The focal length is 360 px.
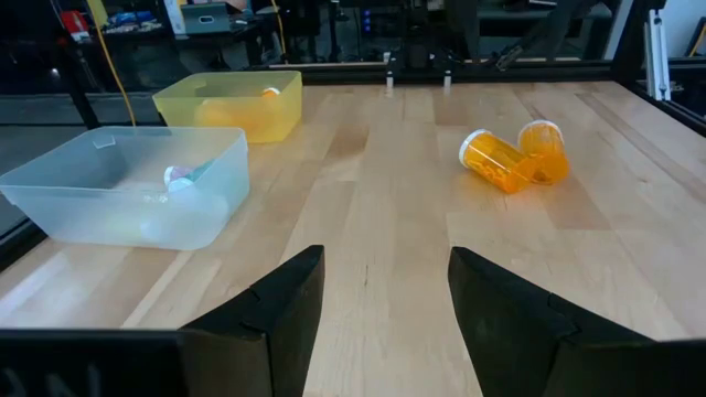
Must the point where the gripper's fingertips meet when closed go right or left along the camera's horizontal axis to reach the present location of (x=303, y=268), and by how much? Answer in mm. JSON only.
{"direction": "left", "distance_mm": 23}

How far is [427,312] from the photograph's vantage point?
25.2 centimetres

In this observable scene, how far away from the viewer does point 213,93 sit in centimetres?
59.3

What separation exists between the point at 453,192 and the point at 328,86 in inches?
17.11

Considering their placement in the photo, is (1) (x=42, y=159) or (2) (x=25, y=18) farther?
(2) (x=25, y=18)

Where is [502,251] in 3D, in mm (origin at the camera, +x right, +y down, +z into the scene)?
(123, 42, 299)

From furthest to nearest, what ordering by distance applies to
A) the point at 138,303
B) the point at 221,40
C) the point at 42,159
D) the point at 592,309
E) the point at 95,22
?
the point at 95,22
the point at 221,40
the point at 42,159
the point at 138,303
the point at 592,309

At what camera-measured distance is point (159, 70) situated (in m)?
2.880

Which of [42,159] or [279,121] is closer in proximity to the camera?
[42,159]

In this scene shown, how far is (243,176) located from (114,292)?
6.06 inches

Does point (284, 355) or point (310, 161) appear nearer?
point (284, 355)

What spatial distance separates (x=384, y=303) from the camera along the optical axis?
0.855 ft

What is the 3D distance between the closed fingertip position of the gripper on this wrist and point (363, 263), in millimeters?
189

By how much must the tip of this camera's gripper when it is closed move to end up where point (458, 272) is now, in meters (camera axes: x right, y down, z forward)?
(0.018, 0.000, -0.012)

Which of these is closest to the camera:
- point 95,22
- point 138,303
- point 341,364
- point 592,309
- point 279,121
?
point 341,364

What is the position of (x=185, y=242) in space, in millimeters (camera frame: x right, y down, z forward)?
(-151, 35, 315)

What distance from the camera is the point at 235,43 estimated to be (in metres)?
1.975

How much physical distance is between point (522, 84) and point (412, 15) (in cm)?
23.9

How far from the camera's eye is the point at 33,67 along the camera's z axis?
3.241 meters

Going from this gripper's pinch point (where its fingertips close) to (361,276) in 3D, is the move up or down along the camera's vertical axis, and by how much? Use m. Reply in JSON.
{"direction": "down", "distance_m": 0.040}

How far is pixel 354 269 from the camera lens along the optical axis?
11.45 inches

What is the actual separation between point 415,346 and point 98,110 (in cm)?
400.8

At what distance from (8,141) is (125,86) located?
3.691 feet

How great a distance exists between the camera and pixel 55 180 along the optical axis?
1.152 ft

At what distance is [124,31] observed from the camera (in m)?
2.016

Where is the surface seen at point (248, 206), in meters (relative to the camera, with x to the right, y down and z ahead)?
(-0.112, 0.005, 0.373)

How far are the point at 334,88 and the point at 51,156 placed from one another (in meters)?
0.468
